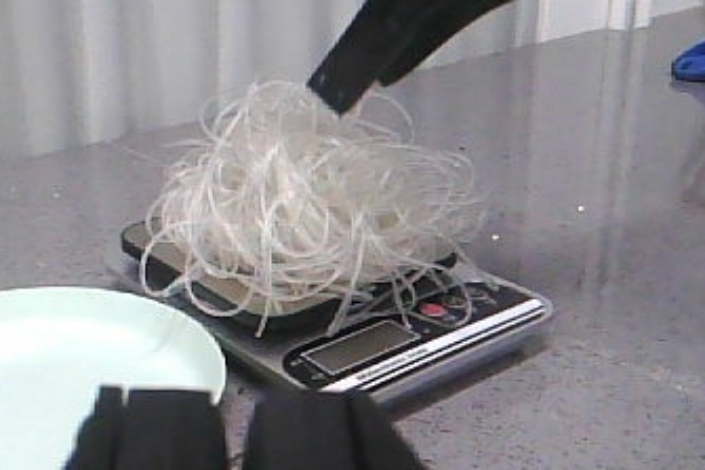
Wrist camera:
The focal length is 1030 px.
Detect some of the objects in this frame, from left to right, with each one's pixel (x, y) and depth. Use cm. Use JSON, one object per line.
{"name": "white string pile", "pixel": [287, 197], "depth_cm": 46.6}
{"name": "digital kitchen scale", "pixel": [459, 319], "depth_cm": 48.7}

